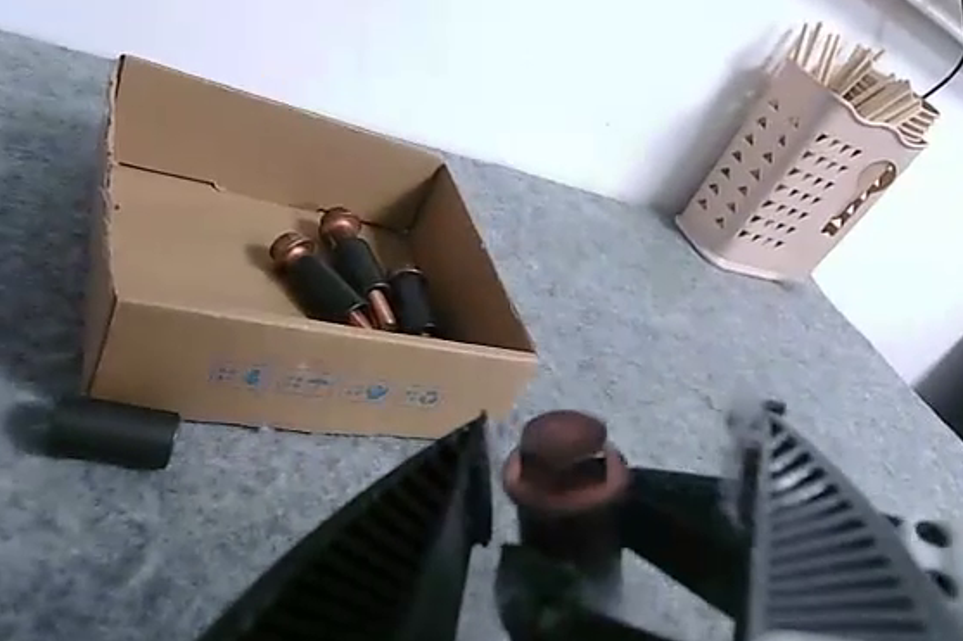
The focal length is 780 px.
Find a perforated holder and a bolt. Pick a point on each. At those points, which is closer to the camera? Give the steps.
Perforated holder: at (797, 171), depth ≈ 64.4 cm
Bolt: at (564, 462), depth ≈ 12.9 cm
Compare the depths: 12.9 < 64.4
Closer to the camera: bolt
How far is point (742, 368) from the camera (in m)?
0.537
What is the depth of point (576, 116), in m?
0.589
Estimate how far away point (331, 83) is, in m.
0.483
